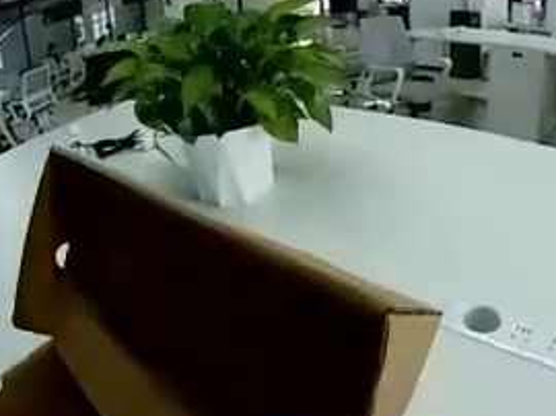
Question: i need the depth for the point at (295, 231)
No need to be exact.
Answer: Approximately 24 inches.

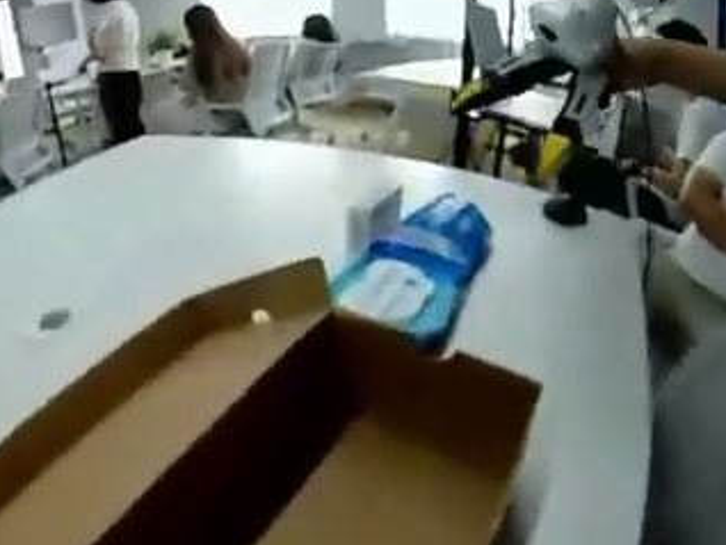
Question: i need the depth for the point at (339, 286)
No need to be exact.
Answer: Approximately 18 inches.

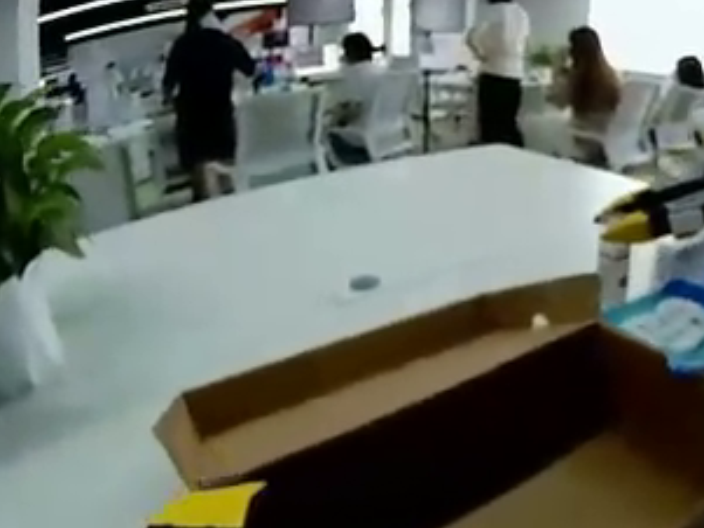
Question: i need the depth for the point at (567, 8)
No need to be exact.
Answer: Approximately 186 inches.

